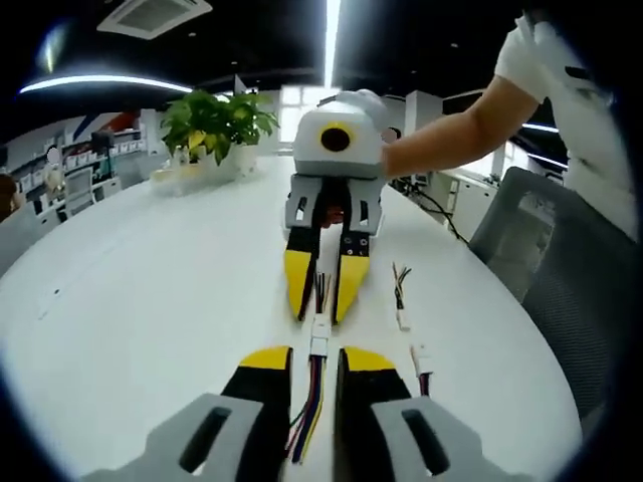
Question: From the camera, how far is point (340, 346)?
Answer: 133 mm

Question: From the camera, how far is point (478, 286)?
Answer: 194 mm

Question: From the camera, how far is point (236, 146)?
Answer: 533 mm

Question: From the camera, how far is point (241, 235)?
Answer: 272 mm

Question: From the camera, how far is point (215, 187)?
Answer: 540 mm

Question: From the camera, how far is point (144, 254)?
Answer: 210 mm

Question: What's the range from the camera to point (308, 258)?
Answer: 156 mm

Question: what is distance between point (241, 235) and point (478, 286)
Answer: 308 mm

